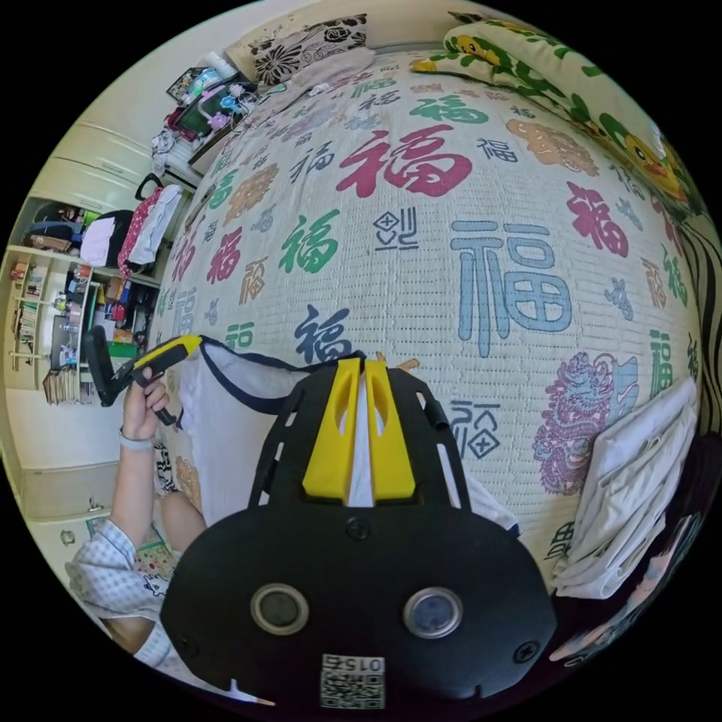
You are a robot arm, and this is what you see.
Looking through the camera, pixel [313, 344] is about 10.5 inches away.
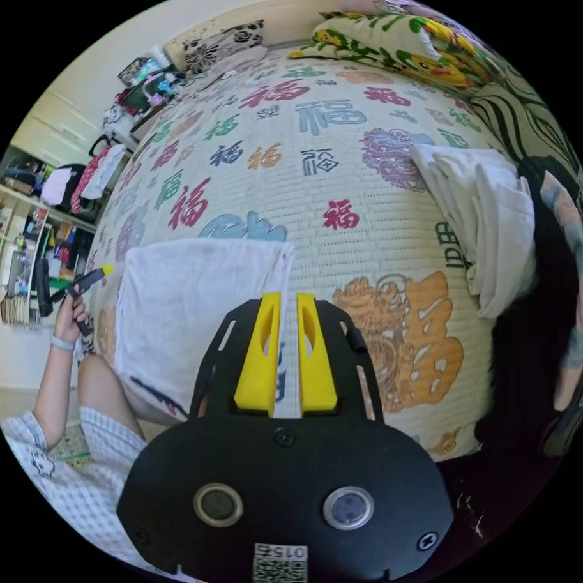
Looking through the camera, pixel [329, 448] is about 1.6 inches away.
